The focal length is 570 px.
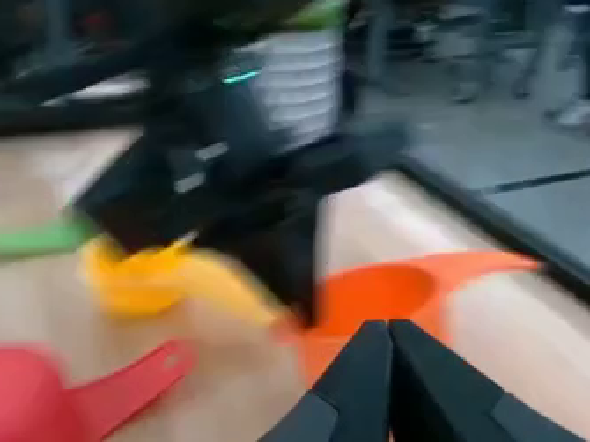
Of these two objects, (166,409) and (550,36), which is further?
(550,36)

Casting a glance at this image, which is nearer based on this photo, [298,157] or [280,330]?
[298,157]

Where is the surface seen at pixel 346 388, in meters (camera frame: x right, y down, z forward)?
(0.007, 0.022, 0.074)

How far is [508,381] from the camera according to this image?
1.087 ft

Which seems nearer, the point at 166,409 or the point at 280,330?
the point at 166,409

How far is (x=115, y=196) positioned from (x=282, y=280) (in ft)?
0.333

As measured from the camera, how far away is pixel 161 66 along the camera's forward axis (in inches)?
10.28

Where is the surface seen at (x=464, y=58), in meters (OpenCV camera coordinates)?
(1.281, -1.221, 4.284)

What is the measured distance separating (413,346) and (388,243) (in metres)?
0.381

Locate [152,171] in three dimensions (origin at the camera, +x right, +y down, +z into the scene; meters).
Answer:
(-0.056, -0.019, 0.232)

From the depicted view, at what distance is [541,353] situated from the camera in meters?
0.353

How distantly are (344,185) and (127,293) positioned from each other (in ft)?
0.614

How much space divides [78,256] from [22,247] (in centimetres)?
4.2

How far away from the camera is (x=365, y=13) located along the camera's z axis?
12.625 ft

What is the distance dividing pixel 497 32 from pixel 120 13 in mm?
3919

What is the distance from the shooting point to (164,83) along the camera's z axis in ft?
0.862

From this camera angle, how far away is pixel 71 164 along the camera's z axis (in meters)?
0.586

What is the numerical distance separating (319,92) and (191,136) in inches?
15.91

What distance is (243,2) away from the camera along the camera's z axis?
0.703 ft

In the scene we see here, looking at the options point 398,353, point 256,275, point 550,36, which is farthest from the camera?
point 550,36

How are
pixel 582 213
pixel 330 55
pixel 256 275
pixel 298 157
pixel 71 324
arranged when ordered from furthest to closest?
pixel 582 213 → pixel 330 55 → pixel 71 324 → pixel 256 275 → pixel 298 157

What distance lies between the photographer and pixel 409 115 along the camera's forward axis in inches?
133.67

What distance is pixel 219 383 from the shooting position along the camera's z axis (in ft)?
1.066
